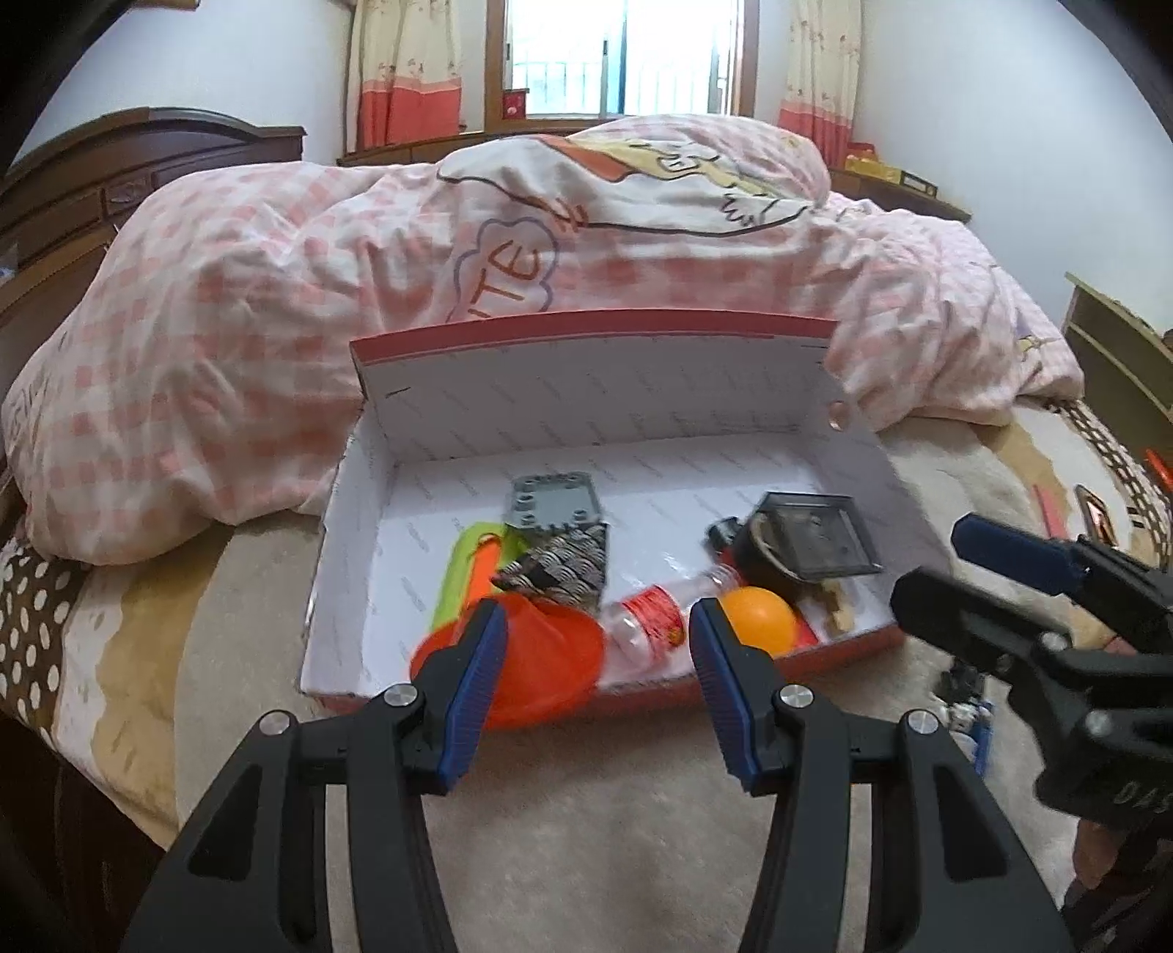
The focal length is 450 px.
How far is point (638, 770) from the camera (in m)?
0.155
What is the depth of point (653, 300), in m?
0.257
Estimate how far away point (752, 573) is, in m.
0.190
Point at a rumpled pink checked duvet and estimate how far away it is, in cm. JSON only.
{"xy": [294, 330], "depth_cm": 20.3}
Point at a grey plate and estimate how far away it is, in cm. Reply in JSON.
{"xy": [554, 503], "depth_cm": 23.0}
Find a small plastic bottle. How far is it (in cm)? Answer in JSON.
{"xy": [657, 616], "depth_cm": 17.1}
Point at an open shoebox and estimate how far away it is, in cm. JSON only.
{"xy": [602, 389], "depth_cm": 25.1}
